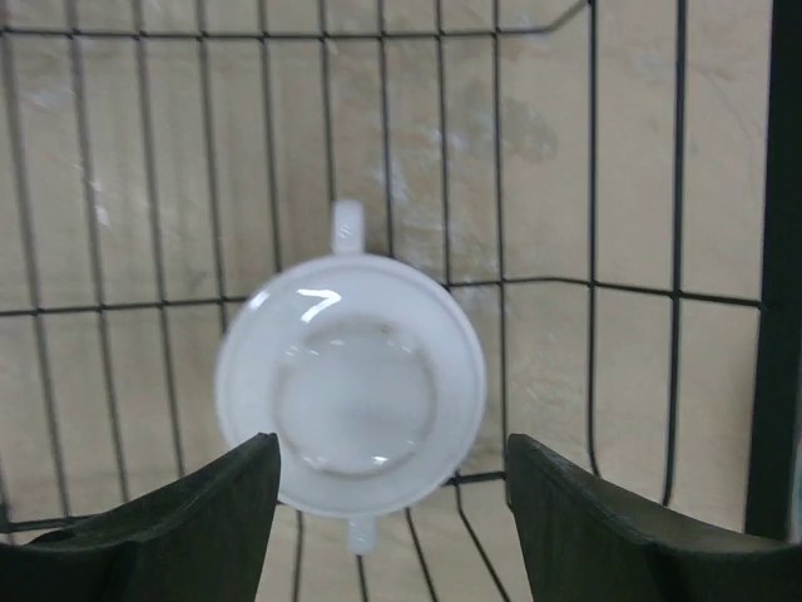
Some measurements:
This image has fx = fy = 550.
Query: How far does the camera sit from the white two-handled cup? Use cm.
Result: roughly 20.9 centimetres
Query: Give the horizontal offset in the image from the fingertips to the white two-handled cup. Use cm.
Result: 1.5 centimetres to the left
